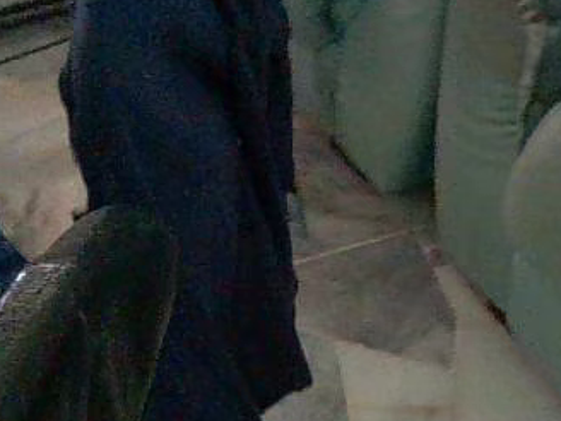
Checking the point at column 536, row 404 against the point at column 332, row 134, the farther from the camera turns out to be the point at column 332, row 134.
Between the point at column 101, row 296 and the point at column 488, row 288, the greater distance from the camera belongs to the point at column 488, row 288.
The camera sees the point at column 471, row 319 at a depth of 35.4 inches.
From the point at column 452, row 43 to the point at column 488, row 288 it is 12.5 inches.
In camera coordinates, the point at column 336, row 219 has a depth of 39.7 inches.
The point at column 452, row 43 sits 28.9 inches from the camera.
